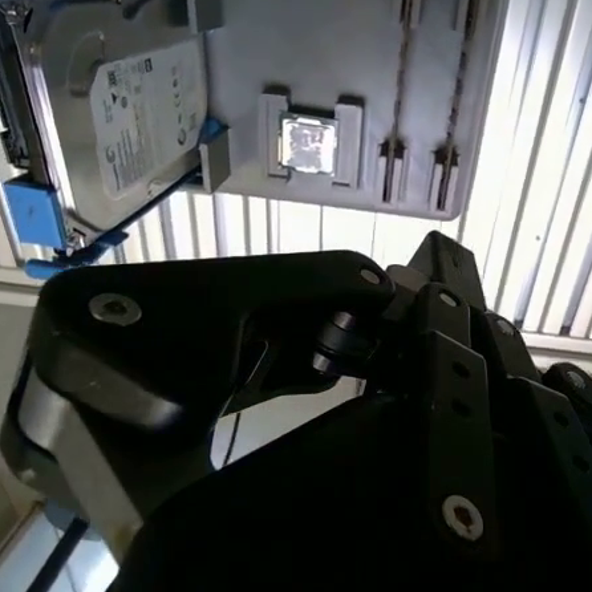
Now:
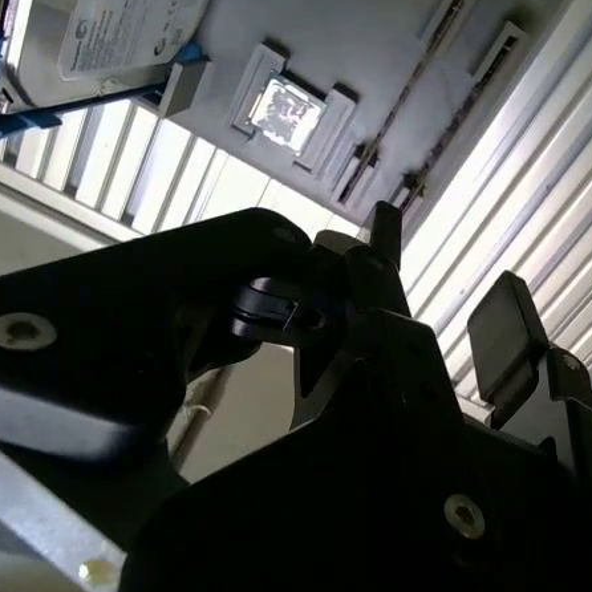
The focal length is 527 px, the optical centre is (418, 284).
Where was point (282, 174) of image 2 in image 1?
[327, 198]
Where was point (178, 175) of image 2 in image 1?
[248, 235]
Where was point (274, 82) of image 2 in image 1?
[286, 122]
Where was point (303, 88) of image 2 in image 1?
[312, 115]
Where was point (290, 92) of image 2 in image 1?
[302, 123]
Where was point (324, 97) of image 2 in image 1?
[333, 115]
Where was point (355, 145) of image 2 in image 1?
[379, 145]
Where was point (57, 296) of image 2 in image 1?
on the gripper
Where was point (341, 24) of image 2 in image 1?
[321, 42]
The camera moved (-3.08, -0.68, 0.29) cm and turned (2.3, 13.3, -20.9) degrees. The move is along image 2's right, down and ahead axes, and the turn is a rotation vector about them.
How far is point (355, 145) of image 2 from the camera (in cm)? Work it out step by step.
Same point in image 1: (379, 145)
Lens distortion: small
Without the rotation = (379, 145) rotated by (-2.3, -13.3, 20.9) degrees = (306, 135)
Shift in x = 306 - 355 = -49 px
Pixels from centre = 306 - 418 = -112 px
Depth = (focal length * move right - pixels from centre * move ahead) / shift = (527 * (-3.08) - (-112) * 0.29) / (-49) = (-1623.16 - (-32.48)) / (-49) = -1590.68 / (-49) = 32.5 cm
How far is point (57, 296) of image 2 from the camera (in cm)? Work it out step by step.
Same point in image 1: it moves with the camera, so can't triangulate
Depth: about 7.1 cm
